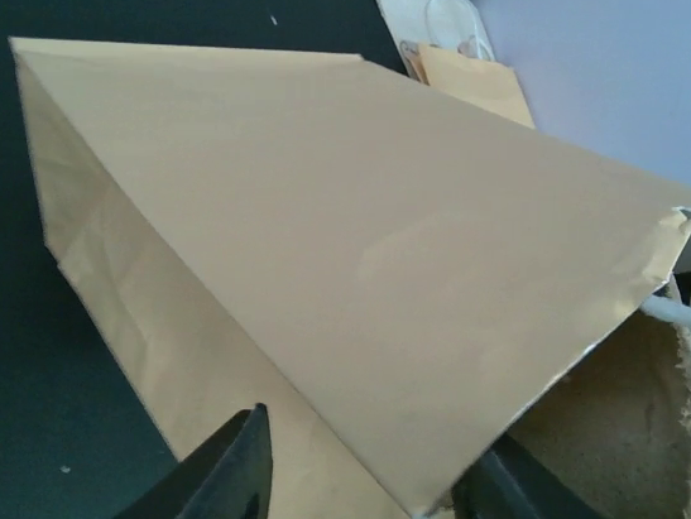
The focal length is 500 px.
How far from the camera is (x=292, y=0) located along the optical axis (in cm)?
48.1

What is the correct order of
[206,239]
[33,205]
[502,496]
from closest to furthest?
1. [502,496]
2. [206,239]
3. [33,205]

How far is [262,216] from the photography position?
13.6 centimetres

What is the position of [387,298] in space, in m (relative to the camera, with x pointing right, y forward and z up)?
(0.009, 0.112, -0.009)

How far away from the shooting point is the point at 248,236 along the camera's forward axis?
0.13 m

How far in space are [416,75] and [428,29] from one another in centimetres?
9.9

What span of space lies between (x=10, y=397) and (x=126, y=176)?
17.3 cm

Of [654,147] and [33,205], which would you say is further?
[654,147]

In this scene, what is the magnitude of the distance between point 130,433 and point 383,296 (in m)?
0.22

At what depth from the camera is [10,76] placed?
0.30 m

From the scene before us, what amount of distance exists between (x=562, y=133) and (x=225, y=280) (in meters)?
0.65

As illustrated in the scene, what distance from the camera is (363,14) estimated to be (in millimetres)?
544

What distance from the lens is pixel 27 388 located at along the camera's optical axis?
25.4cm

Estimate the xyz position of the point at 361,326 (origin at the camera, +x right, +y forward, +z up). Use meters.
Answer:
(0.003, 0.103, -0.014)

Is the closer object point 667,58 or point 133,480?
point 133,480

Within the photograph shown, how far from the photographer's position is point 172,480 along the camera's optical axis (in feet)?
0.21

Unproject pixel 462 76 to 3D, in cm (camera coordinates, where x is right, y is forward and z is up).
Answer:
(14.0, 58.8, 21.8)

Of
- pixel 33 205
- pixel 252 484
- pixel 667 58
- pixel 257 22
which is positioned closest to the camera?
pixel 252 484

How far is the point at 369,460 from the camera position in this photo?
0.253 feet

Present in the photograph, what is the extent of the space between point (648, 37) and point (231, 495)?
26.33 inches

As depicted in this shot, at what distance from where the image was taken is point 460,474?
7.6cm

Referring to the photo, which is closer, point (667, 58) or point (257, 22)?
point (257, 22)

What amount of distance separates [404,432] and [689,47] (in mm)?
634
